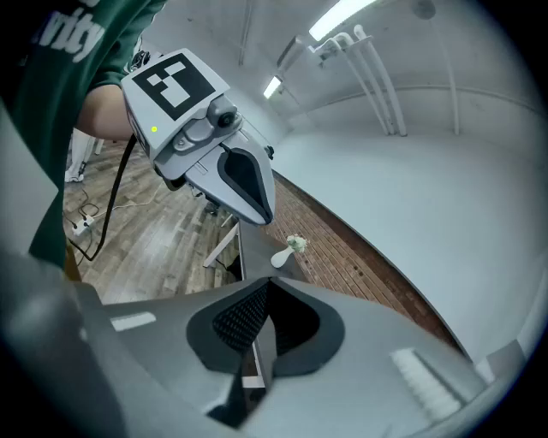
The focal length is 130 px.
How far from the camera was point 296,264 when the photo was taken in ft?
4.541

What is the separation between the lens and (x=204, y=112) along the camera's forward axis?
9.8 centimetres

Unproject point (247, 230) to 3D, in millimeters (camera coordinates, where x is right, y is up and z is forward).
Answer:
(-220, -131, 1134)

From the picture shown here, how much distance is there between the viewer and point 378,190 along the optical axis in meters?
1.073

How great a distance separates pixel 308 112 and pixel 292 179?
88.28 inches

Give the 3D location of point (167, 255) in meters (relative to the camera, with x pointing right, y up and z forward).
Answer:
(-1.073, -0.404, 1.082)

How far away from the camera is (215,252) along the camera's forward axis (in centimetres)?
133.4

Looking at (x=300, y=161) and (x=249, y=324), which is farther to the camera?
(x=300, y=161)

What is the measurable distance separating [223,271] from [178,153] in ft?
5.567

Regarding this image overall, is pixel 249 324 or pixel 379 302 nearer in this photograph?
pixel 249 324

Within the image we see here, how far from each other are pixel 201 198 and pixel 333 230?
2426 mm

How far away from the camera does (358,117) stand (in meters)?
1.844

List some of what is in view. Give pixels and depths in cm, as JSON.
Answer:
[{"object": "vase", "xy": [287, 251], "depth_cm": 99.1}]

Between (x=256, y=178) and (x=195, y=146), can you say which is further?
(x=256, y=178)

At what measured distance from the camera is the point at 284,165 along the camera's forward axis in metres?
3.071

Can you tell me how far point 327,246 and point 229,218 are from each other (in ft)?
5.818

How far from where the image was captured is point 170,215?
4.863ft

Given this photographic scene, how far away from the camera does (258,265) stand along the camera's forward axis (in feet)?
2.745
